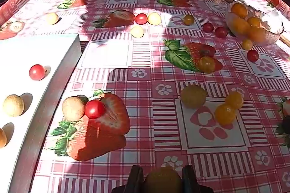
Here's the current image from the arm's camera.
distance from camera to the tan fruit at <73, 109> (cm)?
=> Around 17.1 cm.
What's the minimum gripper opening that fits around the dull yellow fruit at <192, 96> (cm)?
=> Around 2.8 cm.
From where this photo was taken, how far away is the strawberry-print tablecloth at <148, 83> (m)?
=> Around 0.226 m.
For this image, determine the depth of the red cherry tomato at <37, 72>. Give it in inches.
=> Around 7.8 in.
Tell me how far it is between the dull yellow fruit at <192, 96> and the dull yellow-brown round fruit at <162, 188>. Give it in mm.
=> Around 117 mm.
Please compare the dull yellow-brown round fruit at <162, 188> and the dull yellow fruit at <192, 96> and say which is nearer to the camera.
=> The dull yellow-brown round fruit.
